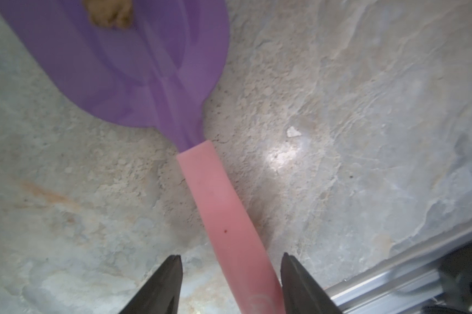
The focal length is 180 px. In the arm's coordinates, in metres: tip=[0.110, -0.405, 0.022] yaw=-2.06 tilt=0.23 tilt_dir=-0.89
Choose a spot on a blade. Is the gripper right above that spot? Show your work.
Blade: pixel (118, 64)
Spot straight below the gripper: (232, 262)
Gap right in the picture ≈ -0.047 m
Gap up in the picture ≈ 0.089 m
Picture right, in the arm's axes = (cos(yaw), sin(yaw)) = (cos(-2.06), sin(-2.06)) = (-0.470, -0.883)
Picture up, in the arm's axes = (-sin(yaw), cos(yaw)) = (0.883, -0.470)
Move = gap right × picture right + gap up × picture up = -0.047 × (-0.470, -0.883) + 0.089 × (0.883, -0.470) = (0.101, 0.000) m
Target = tip + move = (0.110, -0.405) + (0.101, 0.000) = (0.211, -0.405) m
Length of the move = √(0.101² + 0.000²) = 0.101 m
Lined up (within 0.02 m)? 0.101 ≥ 0.02, so no
